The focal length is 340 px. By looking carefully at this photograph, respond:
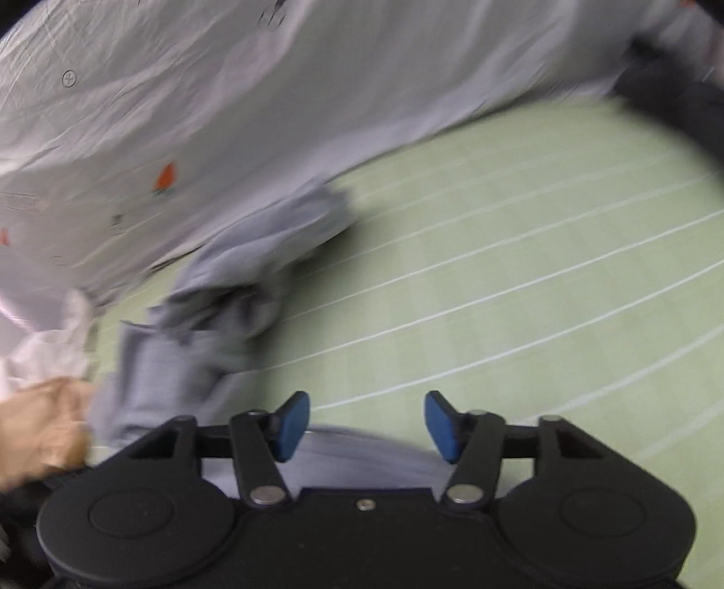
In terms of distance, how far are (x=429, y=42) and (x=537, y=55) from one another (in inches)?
5.60

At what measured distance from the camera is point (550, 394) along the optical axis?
0.18 meters

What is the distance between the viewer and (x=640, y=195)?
23.1 centimetres

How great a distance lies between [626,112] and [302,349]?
0.52 meters

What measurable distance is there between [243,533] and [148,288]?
59.9 centimetres

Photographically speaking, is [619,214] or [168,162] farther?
[168,162]

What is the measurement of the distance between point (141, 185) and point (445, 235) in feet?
1.42

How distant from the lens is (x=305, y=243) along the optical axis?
290mm

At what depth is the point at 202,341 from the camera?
0.709 feet

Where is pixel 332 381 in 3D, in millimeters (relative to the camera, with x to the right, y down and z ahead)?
(-28, 50, 253)

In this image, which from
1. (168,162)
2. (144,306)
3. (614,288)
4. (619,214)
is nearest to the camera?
(614,288)

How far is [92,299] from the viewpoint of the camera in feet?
1.75

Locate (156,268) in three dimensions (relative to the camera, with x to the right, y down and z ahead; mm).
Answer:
(-378, -83, 506)

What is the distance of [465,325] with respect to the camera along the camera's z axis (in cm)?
23.8

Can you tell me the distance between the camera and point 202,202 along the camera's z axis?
441 millimetres

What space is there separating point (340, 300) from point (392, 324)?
6.0 centimetres

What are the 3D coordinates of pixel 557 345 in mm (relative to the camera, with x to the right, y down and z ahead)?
(125, 20, 201)

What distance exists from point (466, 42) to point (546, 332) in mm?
355

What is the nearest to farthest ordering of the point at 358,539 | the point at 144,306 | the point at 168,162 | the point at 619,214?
the point at 358,539, the point at 619,214, the point at 168,162, the point at 144,306

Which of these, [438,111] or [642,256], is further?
[438,111]

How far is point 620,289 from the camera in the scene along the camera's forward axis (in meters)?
0.20

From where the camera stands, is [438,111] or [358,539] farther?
[438,111]

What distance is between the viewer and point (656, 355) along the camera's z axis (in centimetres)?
16.2
